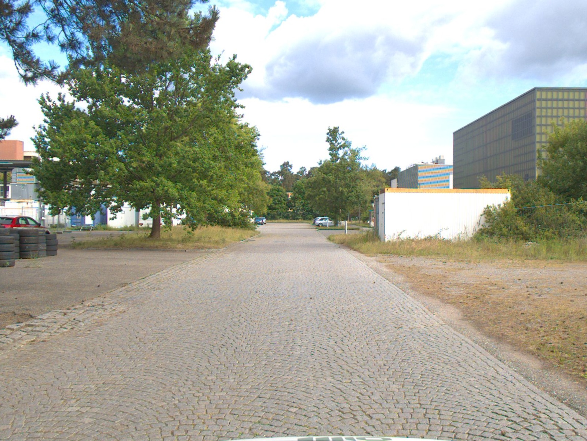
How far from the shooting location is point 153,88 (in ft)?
90.4

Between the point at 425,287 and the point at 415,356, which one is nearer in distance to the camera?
the point at 415,356

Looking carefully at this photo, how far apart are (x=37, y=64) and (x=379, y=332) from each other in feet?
19.6

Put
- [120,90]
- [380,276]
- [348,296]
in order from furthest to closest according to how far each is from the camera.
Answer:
1. [120,90]
2. [380,276]
3. [348,296]

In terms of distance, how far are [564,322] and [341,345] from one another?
3710mm

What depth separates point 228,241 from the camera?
33.1m

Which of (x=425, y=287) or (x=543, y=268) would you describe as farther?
(x=543, y=268)

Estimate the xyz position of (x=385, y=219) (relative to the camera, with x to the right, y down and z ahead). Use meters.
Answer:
(4.46, -0.05, 28.50)

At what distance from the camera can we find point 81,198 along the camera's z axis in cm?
2697

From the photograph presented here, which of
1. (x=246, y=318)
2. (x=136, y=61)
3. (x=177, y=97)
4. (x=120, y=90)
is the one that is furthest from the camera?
(x=177, y=97)

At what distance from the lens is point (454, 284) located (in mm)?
13309

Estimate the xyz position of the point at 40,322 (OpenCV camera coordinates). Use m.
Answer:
(-3.65, 1.40, 8.67)

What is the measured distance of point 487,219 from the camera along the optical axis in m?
28.2

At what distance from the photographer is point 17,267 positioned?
57.2ft

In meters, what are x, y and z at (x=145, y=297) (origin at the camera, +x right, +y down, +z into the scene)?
(-2.88, 1.44, 11.66)

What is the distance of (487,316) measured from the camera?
30.2ft

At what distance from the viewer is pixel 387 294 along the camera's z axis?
37.9 ft

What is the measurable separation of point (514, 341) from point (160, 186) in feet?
65.5

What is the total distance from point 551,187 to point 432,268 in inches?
727

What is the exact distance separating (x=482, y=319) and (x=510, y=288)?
3.98 metres

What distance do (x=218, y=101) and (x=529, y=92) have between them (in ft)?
85.3

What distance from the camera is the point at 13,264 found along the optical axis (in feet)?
60.2

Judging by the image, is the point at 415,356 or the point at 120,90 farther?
the point at 120,90
